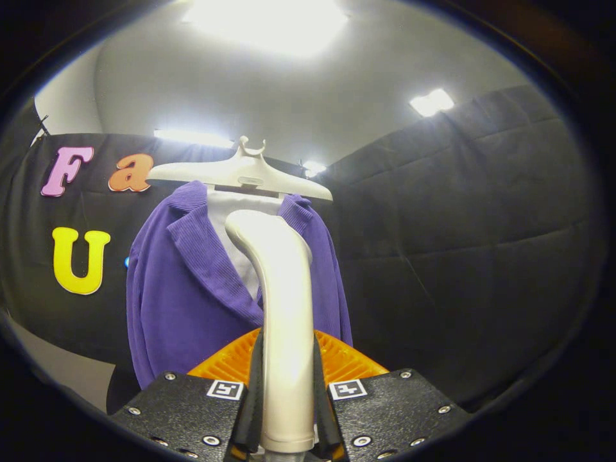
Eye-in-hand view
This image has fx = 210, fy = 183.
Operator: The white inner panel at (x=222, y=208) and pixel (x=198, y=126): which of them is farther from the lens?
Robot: Pixel (x=198, y=126).
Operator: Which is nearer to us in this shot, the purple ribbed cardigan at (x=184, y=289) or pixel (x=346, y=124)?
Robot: The purple ribbed cardigan at (x=184, y=289).
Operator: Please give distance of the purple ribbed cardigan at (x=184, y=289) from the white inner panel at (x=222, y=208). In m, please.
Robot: 0.16 m.
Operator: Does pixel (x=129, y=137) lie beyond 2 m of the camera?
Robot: No.
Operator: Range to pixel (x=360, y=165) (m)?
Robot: 0.95 m.
